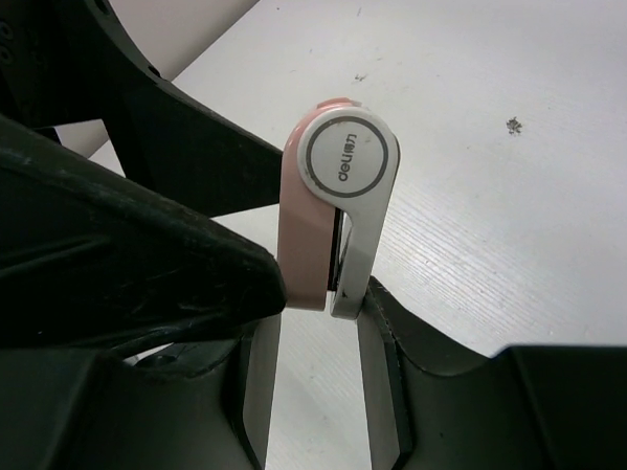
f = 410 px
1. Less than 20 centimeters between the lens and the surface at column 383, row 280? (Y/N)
N.
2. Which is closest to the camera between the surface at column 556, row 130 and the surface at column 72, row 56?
surface at column 72, row 56
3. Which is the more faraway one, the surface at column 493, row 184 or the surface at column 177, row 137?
surface at column 493, row 184
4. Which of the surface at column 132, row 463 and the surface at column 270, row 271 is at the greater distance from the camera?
surface at column 270, row 271
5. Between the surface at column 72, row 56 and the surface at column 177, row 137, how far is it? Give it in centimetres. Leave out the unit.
4.8
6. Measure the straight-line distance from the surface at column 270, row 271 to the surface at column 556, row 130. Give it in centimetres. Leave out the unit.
40.7
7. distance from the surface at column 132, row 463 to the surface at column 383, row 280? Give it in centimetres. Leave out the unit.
34.8
